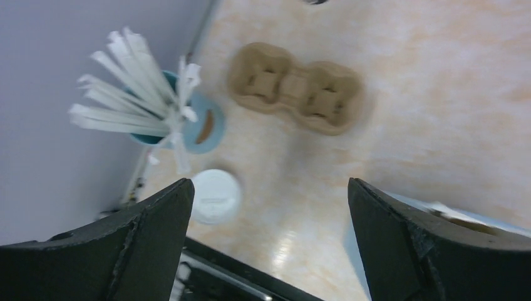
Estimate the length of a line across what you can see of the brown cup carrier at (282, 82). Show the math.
Actual size ≈ 21.6 cm
Endpoints: (231, 65), (360, 109)
Apparent size = √((360 - 231)² + (109 - 65)²) = 136 px
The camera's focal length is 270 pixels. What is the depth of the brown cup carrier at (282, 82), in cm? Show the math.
Distance from the camera = focal length · actual size / apparent size = 270 · 21.6 / 136 = 42.9 cm
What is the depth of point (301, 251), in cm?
47.2
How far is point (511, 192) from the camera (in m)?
0.440
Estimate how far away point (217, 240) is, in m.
0.491
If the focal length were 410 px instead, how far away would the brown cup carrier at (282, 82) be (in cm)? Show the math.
Distance from the camera = focal length · actual size / apparent size = 410 · 21.6 / 136 = 65.1 cm
